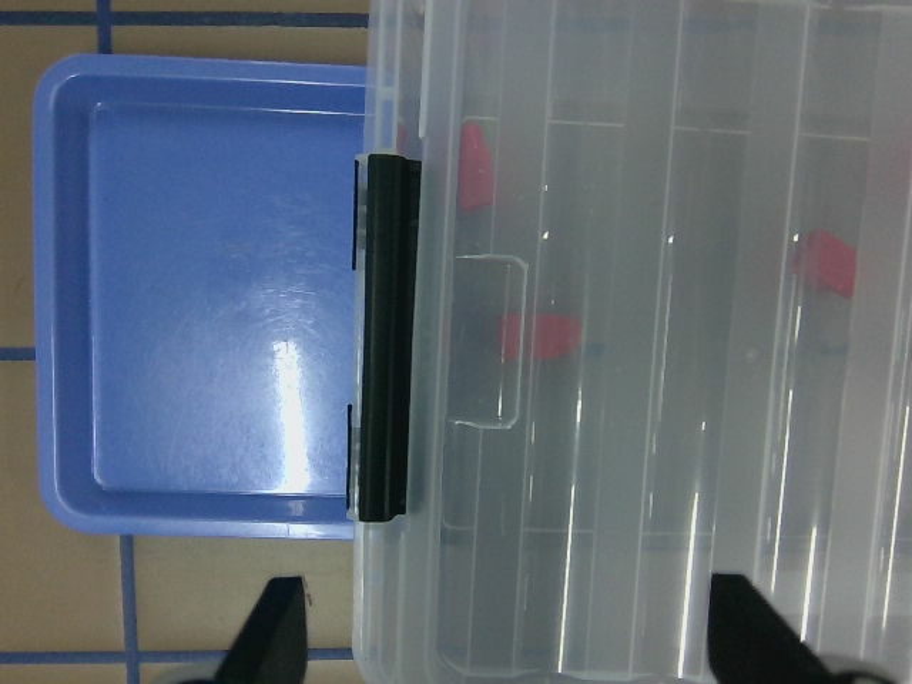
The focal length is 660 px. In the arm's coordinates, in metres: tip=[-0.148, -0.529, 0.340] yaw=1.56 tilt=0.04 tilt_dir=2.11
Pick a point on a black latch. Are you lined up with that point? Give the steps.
Black latch: pixel (394, 177)
Going straight down, the gripper lands at: (462, 382)
Offset right in the image ≈ -0.036 m
Offset up in the image ≈ 0.125 m
Image right, in the arm's axes = (cos(yaw), sin(yaw)) = (cos(1.56), sin(1.56)) = (0.011, 1.000)
Image up, in the arm's axes = (-sin(yaw), cos(yaw)) = (-1.000, 0.011)
Move = offset right × image right + offset up × image up = -0.036 × (0.011, 1.000) + 0.125 × (-1.000, 0.011) = (-0.125, -0.035) m
Target = tip + move = (-0.148, -0.529) + (-0.125, -0.035) = (-0.273, -0.564) m
Length of the move = √((-0.125)² + (-0.035)²) = 0.130 m
Lined up (within 0.02 m)? 0.130 ≥ 0.02, so no
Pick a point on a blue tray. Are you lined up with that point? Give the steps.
Blue tray: pixel (194, 281)
Going straight down, the gripper lands at: (462, 382)
Offset right in the image ≈ -0.195 m
Offset up in the image ≈ 0.079 m
Image right, in the arm's axes = (cos(yaw), sin(yaw)) = (cos(1.56), sin(1.56)) = (0.011, 1.000)
Image up, in the arm's axes = (-sin(yaw), cos(yaw)) = (-1.000, 0.011)
Move = offset right × image right + offset up × image up = -0.195 × (0.011, 1.000) + 0.079 × (-1.000, 0.011) = (-0.081, -0.194) m
Target = tip + move = (-0.148, -0.529) + (-0.081, -0.194) = (-0.229, -0.723) m
Length of the move = √((-0.081)² + (-0.194)²) = 0.210 m
Lined up (within 0.02 m)? 0.210 ≥ 0.02, so no
